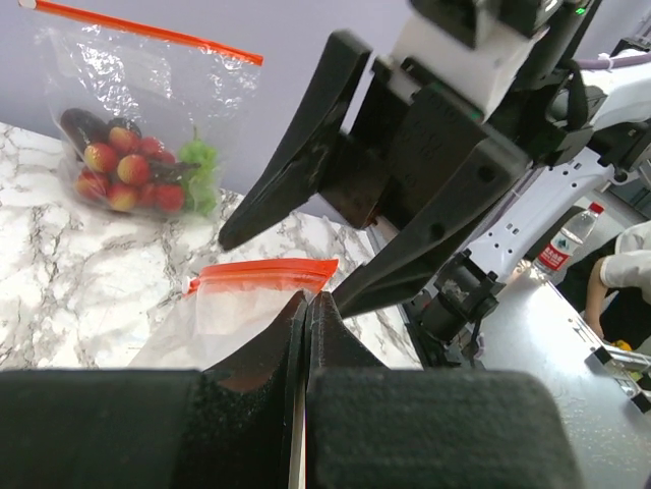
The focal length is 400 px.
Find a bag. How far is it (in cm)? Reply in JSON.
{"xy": [148, 101], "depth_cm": 50.0}
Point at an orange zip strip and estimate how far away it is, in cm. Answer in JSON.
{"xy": [168, 35], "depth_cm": 47.2}
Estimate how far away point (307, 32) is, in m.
0.607
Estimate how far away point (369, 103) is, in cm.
21.6
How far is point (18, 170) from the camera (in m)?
0.507
